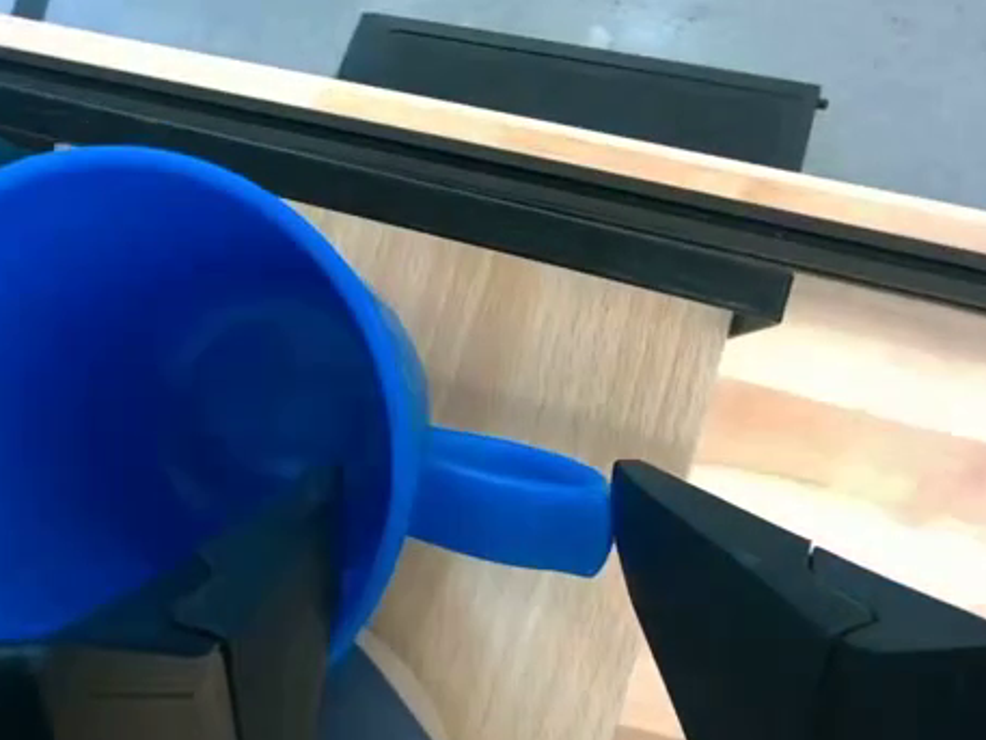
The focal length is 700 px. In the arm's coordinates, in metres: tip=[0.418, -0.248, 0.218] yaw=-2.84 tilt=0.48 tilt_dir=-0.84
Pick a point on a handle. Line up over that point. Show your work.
Handle: pixel (512, 501)
Where the gripper would land: (504, 487)
Error right in the picture ≈ 0.002 m
Error up in the picture ≈ -0.002 m
Picture right, in the arm's axes = (cos(yaw), sin(yaw)) = (cos(-2.84), sin(-2.84)) = (-0.955, -0.297)
Picture up, in the arm's axes = (-sin(yaw), cos(yaw)) = (0.297, -0.955)
Move = error right × picture right + error up × picture up = 0.002 × (-0.955, -0.297) + (-0.002) × (0.297, -0.955) = (-0.003, 0.001) m
Goal = tip + move = (0.418, -0.248) + (-0.003, 0.001) = (0.415, -0.247) m
Distance to move = √((-0.003)² + 0.001²) = 0.003 m
Lined up already (within 0.02 m)? 0.003 < 0.02, so yes
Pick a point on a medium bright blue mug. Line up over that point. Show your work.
Medium bright blue mug: pixel (119, 350)
Where the gripper would land: (504, 487)
Error right in the picture ≈ -0.078 m
Error up in the picture ≈ 0.025 m
Picture right, in the arm's axes = (cos(yaw), sin(yaw)) = (cos(-2.84), sin(-2.84)) = (-0.955, -0.297)
Picture up, in the arm's axes = (-sin(yaw), cos(yaw)) = (0.297, -0.955)
Move = error right × picture right + error up × picture up = -0.078 × (-0.955, -0.297) + 0.025 × (0.297, -0.955) = (0.082, -0.001) m
Goal = tip + move = (0.418, -0.248) + (0.082, -0.001) = (0.500, -0.249) m
Distance to move = √(0.082² + (-0.001)²) = 0.082 m
Lined up already (within 0.02 m)? 0.082 ≥ 0.02, so no
